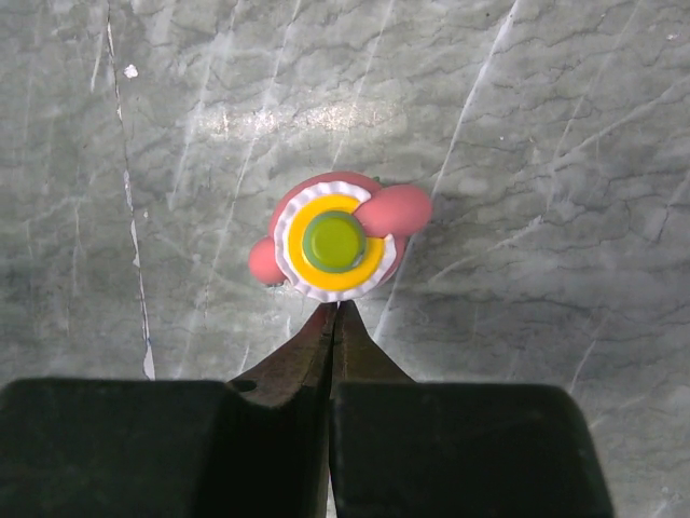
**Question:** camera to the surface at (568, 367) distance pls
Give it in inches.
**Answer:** 6.3

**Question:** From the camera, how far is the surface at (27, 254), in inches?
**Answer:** 8.6

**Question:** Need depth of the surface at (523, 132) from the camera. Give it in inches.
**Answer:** 5.8

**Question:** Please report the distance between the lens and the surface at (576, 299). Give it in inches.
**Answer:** 6.0

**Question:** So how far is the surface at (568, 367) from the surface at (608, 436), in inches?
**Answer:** 1.2

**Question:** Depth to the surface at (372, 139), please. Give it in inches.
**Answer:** 6.3

